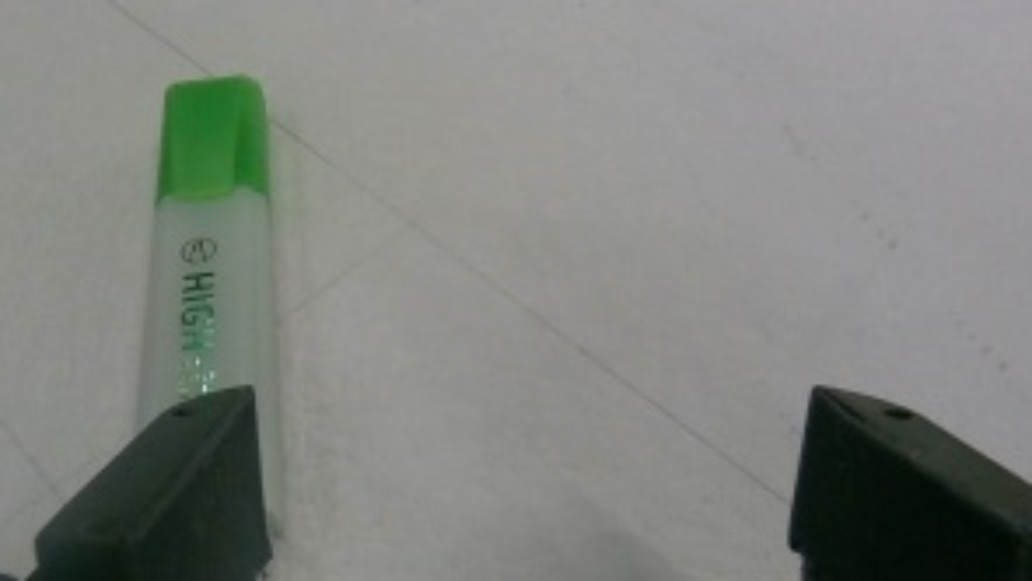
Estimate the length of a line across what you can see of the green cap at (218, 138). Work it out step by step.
Actual span ≈ 2.3 cm
Opposite edges: (162, 138), (264, 138)
Span in pixels = 264 − 162 = 102 px
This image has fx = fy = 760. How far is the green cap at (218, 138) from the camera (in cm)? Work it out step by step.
Depth = focal length × actual span / span in pixels = 760 × 2.3 / 102 = 17.1 cm
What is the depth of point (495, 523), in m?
0.140
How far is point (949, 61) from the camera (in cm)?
20.7
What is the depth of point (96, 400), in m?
0.154
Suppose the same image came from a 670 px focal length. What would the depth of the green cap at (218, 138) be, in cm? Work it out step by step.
Depth = focal length × actual span / span in pixels = 670 × 2.3 / 102 = 15.1 cm
